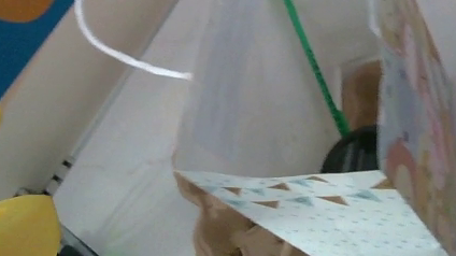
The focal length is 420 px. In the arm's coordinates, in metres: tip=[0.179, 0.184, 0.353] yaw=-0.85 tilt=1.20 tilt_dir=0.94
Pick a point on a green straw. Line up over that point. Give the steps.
Green straw: pixel (311, 61)
Where the gripper would land: below the picture
Error right in the picture ≈ -0.067 m
Error up in the picture ≈ 0.224 m
Picture right, in the arm's axes = (cos(yaw), sin(yaw)) = (cos(-0.85), sin(-0.85)) = (0.660, -0.751)
Picture up, in the arm's axes = (-sin(yaw), cos(yaw)) = (0.751, 0.660)
Move = error right * picture right + error up * picture up = -0.067 * (0.660, -0.751) + 0.224 * (0.751, 0.660) = (0.124, 0.198) m
Goal = tip + move = (0.179, 0.184) + (0.124, 0.198) = (0.303, 0.382) m
Length of the move = sqrt(0.124^2 + 0.198^2) = 0.234 m
Lined up before moving (within 0.02 m)? 0.234 >= 0.02, so no
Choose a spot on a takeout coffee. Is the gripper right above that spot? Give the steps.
Takeout coffee: pixel (354, 151)
Where the gripper would land: below the picture
Error right in the picture ≈ -0.041 m
Error up in the picture ≈ 0.129 m
Picture right, in the arm's axes = (cos(yaw), sin(yaw)) = (cos(-0.85), sin(-0.85)) = (0.660, -0.751)
Picture up, in the arm's axes = (-sin(yaw), cos(yaw)) = (0.751, 0.660)
Move = error right * picture right + error up * picture up = -0.041 * (0.660, -0.751) + 0.129 * (0.751, 0.660) = (0.070, 0.116) m
Goal = tip + move = (0.179, 0.184) + (0.070, 0.116) = (0.249, 0.300) m
Length of the move = sqrt(0.070^2 + 0.116^2) = 0.135 m
Lined up (within 0.02 m)? 0.135 >= 0.02, so no
